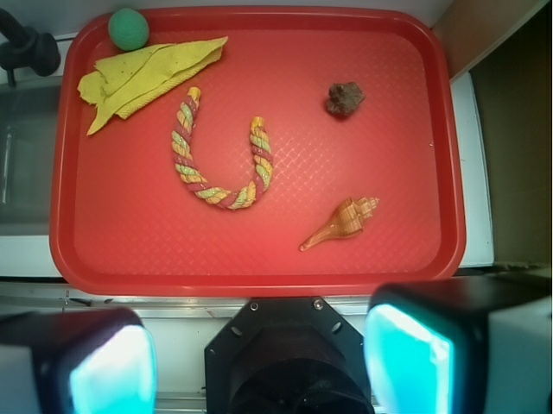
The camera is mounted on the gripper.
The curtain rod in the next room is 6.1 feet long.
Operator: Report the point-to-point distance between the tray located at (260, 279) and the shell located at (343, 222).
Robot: Approx. 0.094 m
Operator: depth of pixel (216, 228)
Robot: Approx. 0.279 m
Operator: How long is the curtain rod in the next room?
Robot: 6.1 feet
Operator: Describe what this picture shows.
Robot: A robot gripper is in front of a red tray holding a green ball, a yellow cloth, a colourful twisted rope, a small brown lump and an orange-brown spiral shell.
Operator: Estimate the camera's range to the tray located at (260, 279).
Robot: Approx. 0.270 m
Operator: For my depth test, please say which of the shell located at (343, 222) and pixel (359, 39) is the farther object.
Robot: Pixel (359, 39)
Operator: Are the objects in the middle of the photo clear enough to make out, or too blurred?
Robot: They are clear enough to make out.
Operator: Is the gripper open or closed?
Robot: The gripper is open, with its two fingers spread apart.
